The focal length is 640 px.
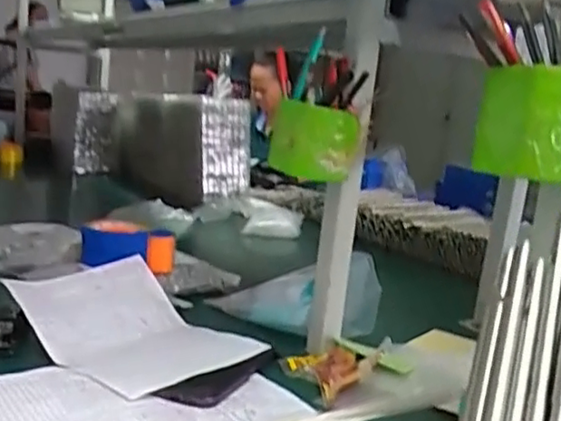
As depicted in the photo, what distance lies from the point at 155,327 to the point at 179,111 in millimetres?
912

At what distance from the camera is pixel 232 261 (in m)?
1.445

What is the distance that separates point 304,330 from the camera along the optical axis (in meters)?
0.835

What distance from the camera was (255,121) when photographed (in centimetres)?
266.9

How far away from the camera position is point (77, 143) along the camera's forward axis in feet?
7.279

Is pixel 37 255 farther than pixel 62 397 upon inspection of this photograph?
Yes

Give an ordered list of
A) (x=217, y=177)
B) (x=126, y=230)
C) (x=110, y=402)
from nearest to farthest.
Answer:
(x=110, y=402)
(x=126, y=230)
(x=217, y=177)

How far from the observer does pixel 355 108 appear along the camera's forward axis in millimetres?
704

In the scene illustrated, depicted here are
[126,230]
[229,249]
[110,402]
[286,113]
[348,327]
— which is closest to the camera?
[110,402]

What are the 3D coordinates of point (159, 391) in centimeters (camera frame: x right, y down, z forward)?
(-12.3, 18.5, 66.2)

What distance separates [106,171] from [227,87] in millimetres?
805

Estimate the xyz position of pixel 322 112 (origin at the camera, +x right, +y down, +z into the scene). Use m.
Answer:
(0.046, -0.107, 0.704)

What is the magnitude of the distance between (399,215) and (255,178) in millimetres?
774

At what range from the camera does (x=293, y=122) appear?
2.303ft

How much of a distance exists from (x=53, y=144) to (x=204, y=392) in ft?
5.330

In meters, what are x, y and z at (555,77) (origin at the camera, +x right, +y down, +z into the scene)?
(0.193, -0.093, 0.444)

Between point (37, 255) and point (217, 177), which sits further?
point (217, 177)

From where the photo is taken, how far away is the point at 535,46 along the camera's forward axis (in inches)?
18.07

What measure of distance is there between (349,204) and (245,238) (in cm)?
73.3

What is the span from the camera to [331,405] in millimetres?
685

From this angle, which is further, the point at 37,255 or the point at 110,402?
the point at 37,255

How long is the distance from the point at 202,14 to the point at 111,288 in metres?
0.639

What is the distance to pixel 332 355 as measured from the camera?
75.9 centimetres
